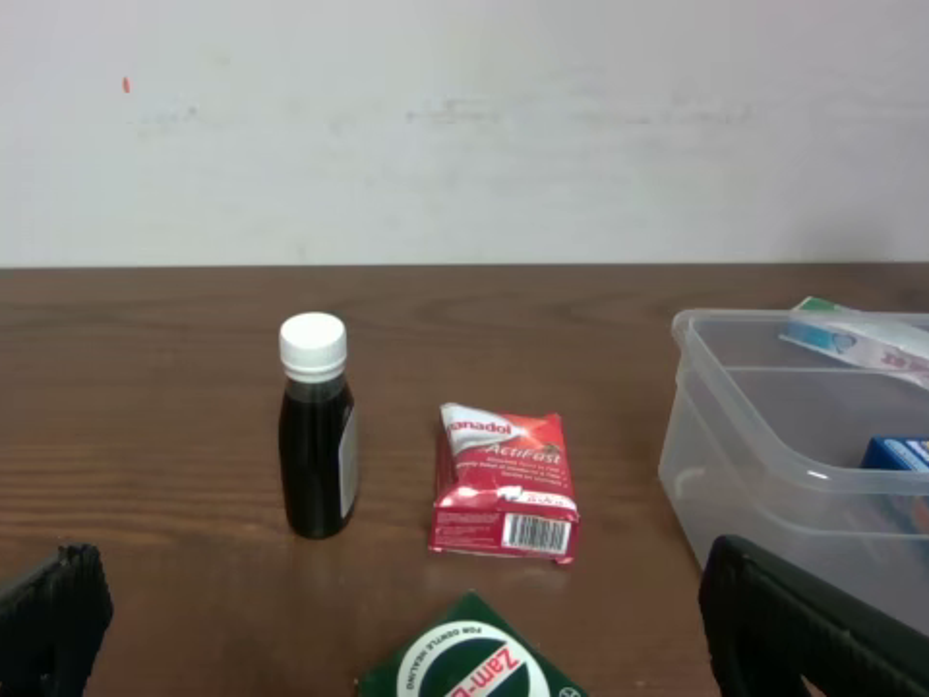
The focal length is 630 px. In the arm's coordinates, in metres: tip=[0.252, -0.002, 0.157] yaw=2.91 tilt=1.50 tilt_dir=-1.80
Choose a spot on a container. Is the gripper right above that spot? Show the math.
Container: pixel (899, 558)
Spot straight below the gripper: below the image
Offset right in the image ≈ 0.195 m
Offset up in the image ≈ 0.098 m
Image right, in the arm's axes = (cos(yaw), sin(yaw)) = (cos(2.91), sin(2.91)) = (-0.973, 0.230)
Image up, in the arm's axes = (-sin(yaw), cos(yaw)) = (-0.230, -0.973)
Move = offset right · image right + offset up · image up = 0.195 · (-0.973, 0.230) + 0.098 · (-0.230, -0.973) = (-0.212, -0.051) m
New position = tip + move = (0.252, -0.002) + (-0.212, -0.051) = (0.040, -0.053) m
Distance to move = √((-0.212)² + (-0.051)²) = 0.218 m
Lined up (within 0.02 m)? 0.218 ≥ 0.02, so no
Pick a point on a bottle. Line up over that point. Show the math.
Bottle: pixel (318, 454)
Spot straight below the gripper: below the image
Offset right in the image ≈ -0.029 m
Offset up in the image ≈ 0.164 m
Image right, in the arm's axes = (cos(yaw), sin(yaw)) = (cos(2.91), sin(2.91)) = (-0.973, 0.230)
Image up, in the arm's axes = (-sin(yaw), cos(yaw)) = (-0.230, -0.973)
Move = offset right · image right + offset up · image up = -0.029 · (-0.973, 0.230) + 0.164 · (-0.230, -0.973) = (-0.010, -0.166) m
New position = tip + move = (0.252, -0.002) + (-0.010, -0.166) = (0.242, -0.168) m
Distance to move = √((-0.010)² + (-0.166)²) = 0.166 m
Lined up to begin with (within 0.02 m)? 0.166 ≥ 0.02, so no
